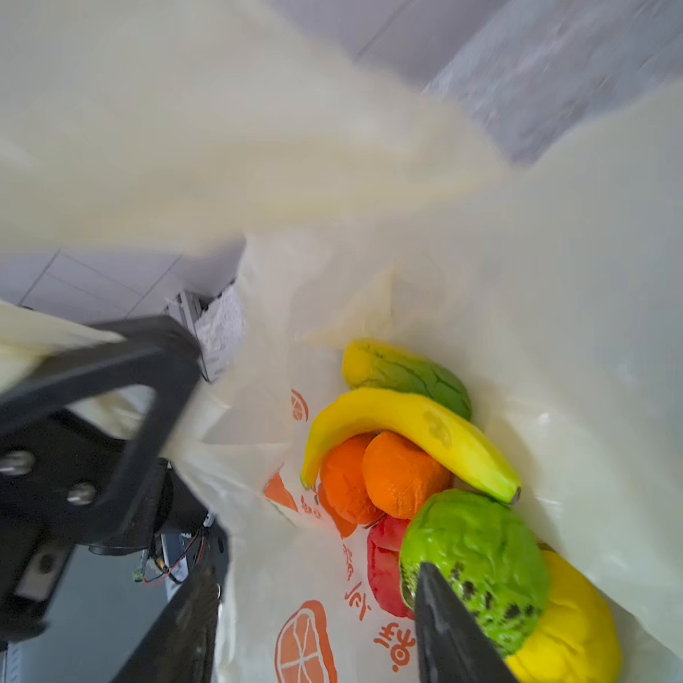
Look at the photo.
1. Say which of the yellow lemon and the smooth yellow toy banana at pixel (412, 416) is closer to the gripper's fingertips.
smooth yellow toy banana
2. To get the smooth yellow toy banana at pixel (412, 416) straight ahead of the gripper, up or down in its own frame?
down
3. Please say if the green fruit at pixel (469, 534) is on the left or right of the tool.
right
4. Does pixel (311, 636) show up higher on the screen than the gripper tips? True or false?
false
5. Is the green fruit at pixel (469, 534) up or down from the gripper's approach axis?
down
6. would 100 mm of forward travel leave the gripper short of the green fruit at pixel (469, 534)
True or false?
false
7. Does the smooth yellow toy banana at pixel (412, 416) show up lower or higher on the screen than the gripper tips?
higher
